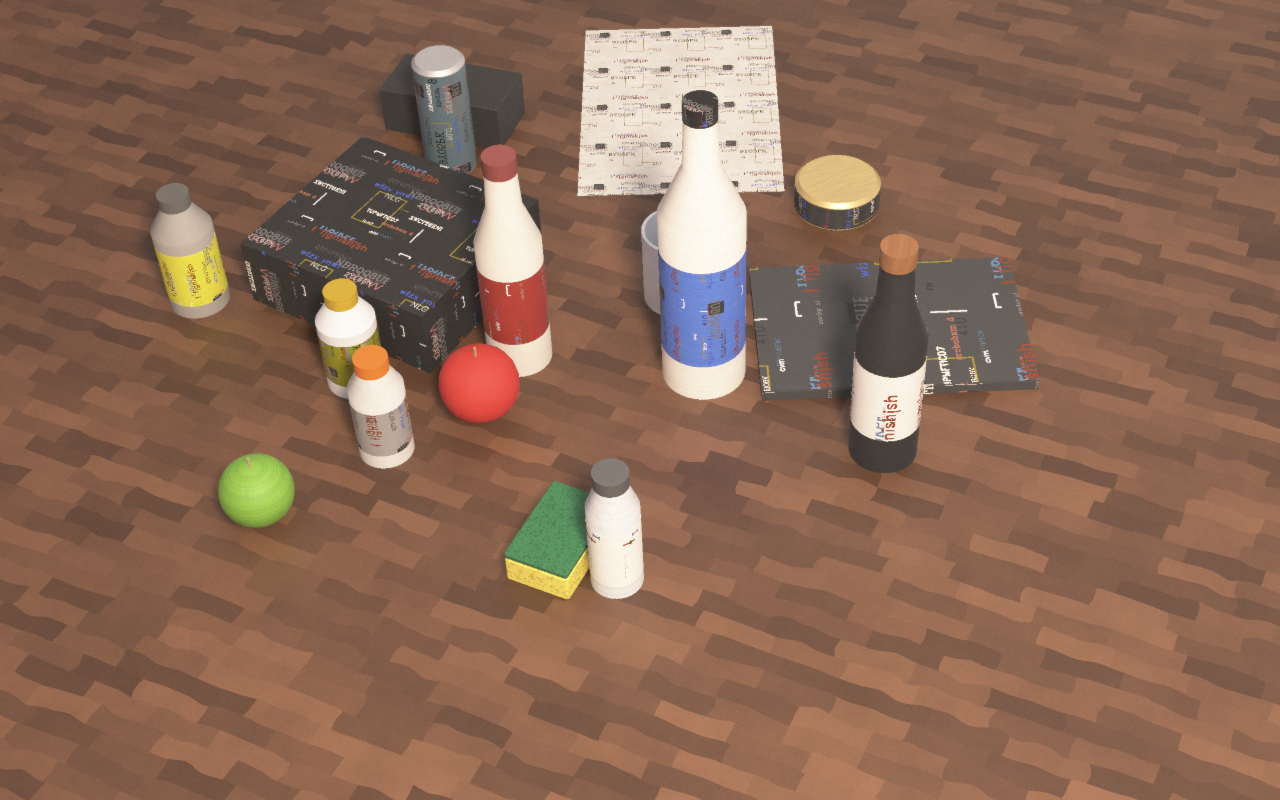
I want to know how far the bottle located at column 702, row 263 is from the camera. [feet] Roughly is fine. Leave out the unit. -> 5
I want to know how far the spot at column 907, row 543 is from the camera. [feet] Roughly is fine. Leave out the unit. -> 5
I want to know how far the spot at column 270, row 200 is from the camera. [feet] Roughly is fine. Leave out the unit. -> 6
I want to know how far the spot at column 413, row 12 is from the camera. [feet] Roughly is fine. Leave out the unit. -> 7
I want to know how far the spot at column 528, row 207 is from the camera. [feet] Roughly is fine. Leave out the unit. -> 6
